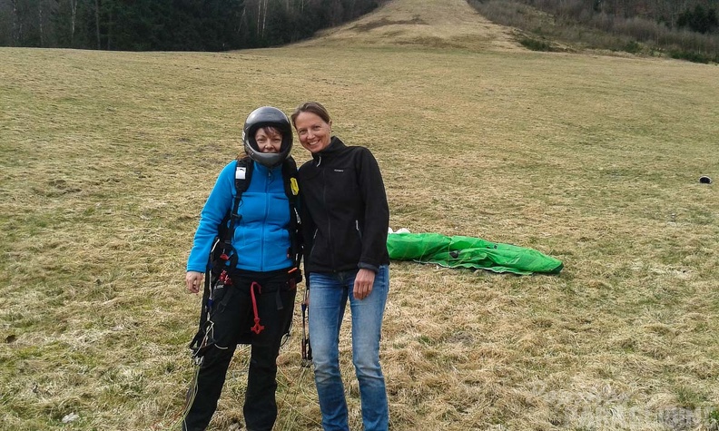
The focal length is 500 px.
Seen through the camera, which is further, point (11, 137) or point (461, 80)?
point (461, 80)

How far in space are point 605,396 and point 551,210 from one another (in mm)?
5970

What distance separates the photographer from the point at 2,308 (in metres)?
5.02

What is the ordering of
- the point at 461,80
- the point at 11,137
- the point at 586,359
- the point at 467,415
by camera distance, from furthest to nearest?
the point at 461,80, the point at 11,137, the point at 586,359, the point at 467,415

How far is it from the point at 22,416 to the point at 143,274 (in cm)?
256

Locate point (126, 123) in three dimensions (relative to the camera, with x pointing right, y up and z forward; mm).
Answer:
(-6553, 2580, 14133)

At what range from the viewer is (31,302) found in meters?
5.17

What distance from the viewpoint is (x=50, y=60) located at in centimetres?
2225

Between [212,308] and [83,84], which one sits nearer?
[212,308]

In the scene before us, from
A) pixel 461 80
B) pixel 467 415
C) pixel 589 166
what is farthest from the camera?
pixel 461 80

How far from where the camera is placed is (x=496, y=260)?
670 cm

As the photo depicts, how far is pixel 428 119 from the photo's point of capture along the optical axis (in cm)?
1945

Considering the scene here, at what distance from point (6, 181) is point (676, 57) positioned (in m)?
57.0

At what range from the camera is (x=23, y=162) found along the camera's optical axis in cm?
966

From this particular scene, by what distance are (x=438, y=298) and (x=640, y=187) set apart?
8187 millimetres

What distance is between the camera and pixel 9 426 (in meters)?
3.46

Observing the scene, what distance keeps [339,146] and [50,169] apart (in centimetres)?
848

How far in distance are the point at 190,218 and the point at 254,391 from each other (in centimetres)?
517

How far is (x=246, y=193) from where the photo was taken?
3.17 meters

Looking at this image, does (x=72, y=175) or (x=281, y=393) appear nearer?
(x=281, y=393)

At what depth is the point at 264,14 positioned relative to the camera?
2303 inches

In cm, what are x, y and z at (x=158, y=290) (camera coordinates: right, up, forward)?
(-226, -85, 565)

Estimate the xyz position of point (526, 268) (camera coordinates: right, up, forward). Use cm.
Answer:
(219, -69, 657)
